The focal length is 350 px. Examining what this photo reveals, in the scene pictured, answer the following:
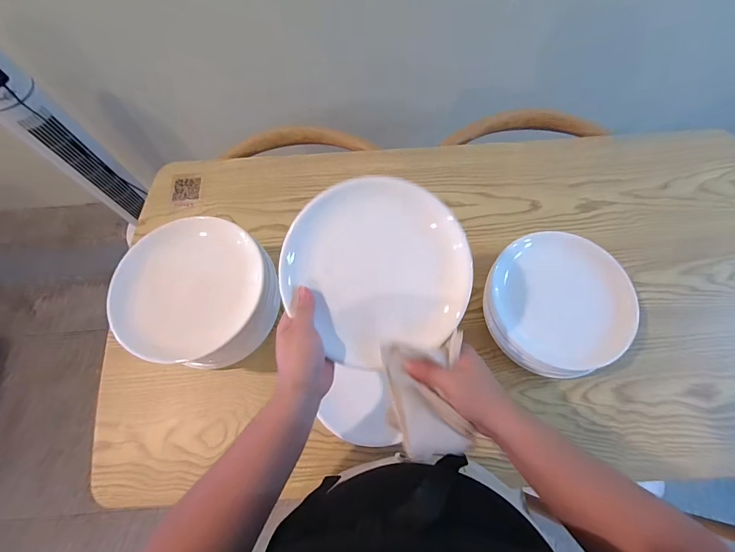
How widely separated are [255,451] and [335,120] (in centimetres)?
142.2

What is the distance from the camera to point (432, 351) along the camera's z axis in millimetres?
366

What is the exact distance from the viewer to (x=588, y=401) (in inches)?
20.59

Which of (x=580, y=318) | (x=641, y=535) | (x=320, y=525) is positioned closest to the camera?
(x=641, y=535)

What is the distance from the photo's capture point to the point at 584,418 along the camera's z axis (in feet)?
1.692

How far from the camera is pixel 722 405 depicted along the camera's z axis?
20.29 inches

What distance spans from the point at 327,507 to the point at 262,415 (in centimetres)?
16.6

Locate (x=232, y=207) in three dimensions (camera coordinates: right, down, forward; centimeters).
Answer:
(-25.3, -12.8, 66.1)

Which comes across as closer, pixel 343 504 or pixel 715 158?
pixel 343 504

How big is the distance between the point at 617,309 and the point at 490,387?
272 millimetres

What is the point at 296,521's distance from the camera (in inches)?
15.36

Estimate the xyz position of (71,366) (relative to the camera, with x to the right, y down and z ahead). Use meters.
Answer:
(-1.116, 0.339, 1.329)

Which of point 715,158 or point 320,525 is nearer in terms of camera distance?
point 320,525

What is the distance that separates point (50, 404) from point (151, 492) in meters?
1.139

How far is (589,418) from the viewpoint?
51.4cm

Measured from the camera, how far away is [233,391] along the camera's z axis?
0.543 m

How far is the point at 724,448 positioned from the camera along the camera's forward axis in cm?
49.4

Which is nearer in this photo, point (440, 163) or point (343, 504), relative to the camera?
point (343, 504)

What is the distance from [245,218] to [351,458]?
1.454 feet

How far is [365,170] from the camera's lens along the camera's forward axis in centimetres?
69.7

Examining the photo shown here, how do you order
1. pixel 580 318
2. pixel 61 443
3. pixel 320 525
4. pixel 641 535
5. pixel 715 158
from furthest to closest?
1. pixel 61 443
2. pixel 715 158
3. pixel 580 318
4. pixel 320 525
5. pixel 641 535

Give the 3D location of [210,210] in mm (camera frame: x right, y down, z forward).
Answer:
(-292, -122, 656)

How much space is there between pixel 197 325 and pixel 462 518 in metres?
0.419
